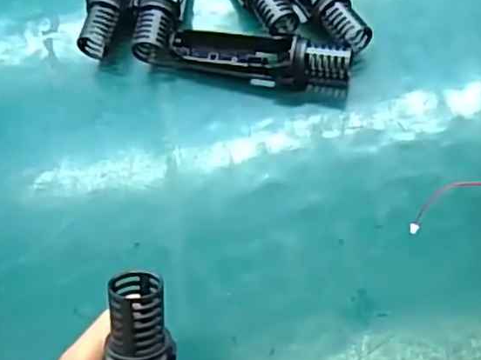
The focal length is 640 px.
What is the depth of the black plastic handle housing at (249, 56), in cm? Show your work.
Edges: (155, 53), (351, 69)
Physical size ≈ 13.2 cm
Size in the image = √((351 − 155)² + (69 − 53)²) = 197 px
Depth = focal length × physical size / size in the image = 640 × 13.2 / 197 = 42.9 cm
